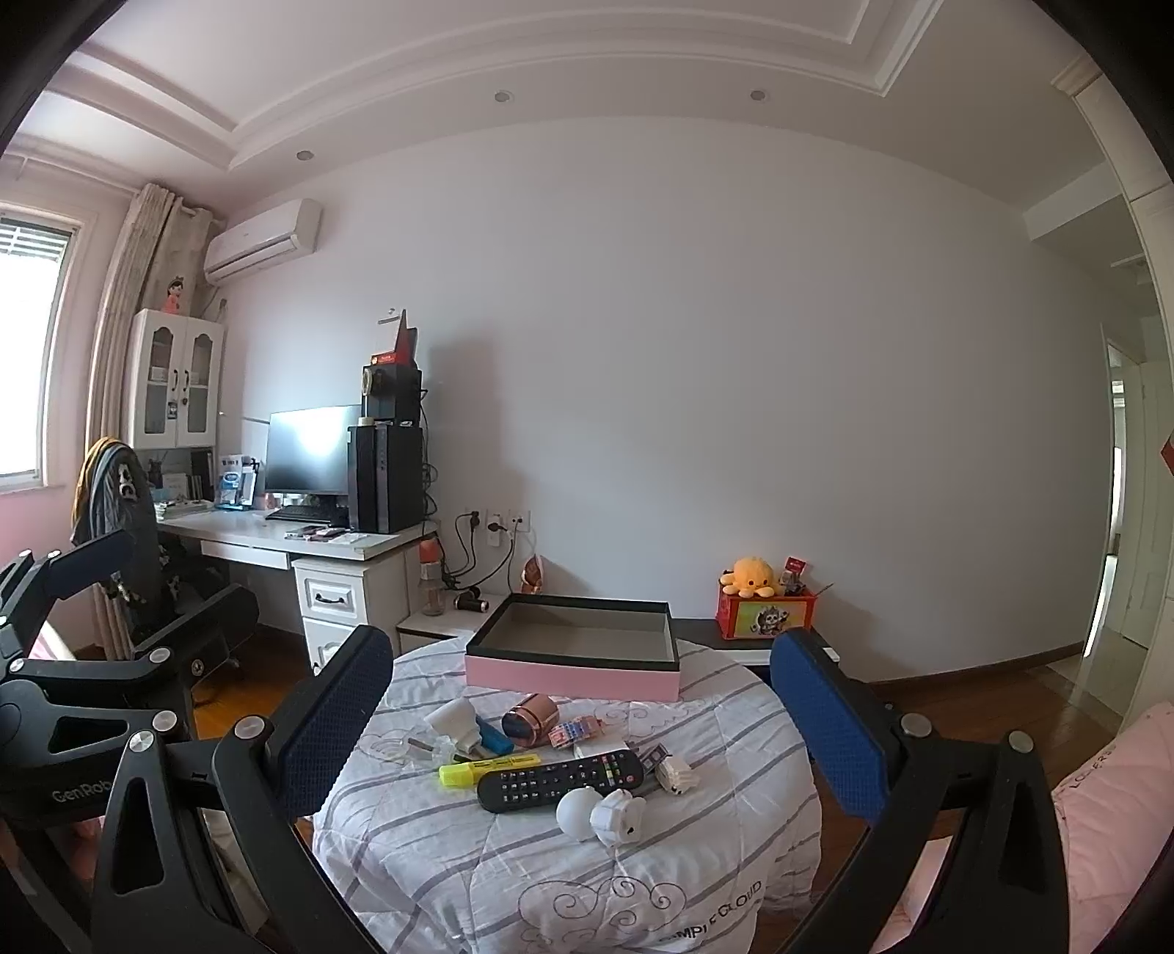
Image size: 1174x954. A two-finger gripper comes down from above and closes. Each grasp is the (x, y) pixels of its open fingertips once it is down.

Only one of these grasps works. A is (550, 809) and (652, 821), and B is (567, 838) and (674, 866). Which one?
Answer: A

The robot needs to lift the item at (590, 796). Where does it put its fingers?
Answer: [[551, 811], [649, 826]]

